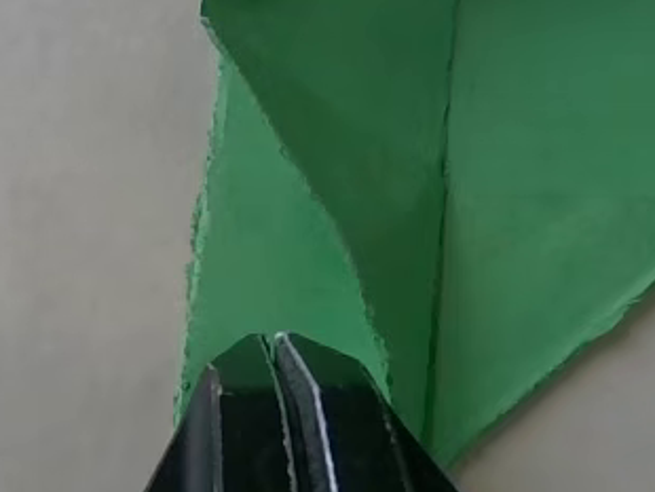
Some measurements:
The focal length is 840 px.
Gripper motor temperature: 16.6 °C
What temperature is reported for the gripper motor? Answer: 16.6 °C
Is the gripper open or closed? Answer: The gripper appears to be closed, or very nearly so.
How far back from the lens is the sheet seen at [546, 123], in cm? Just the number. Answer: 12.2
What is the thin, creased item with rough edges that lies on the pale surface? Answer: It appears to be a folded piece of green paper or a similar sheet material.
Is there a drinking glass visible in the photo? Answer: No, there is not.
Please estimate how far point [459, 28] lies from the sheet seen at [546, 123]. I need it in cm. Just the number. Answer: 2.0
Tell me which of point [563, 41] and point [472, 292] is more distant from the lens. Answer: point [563, 41]
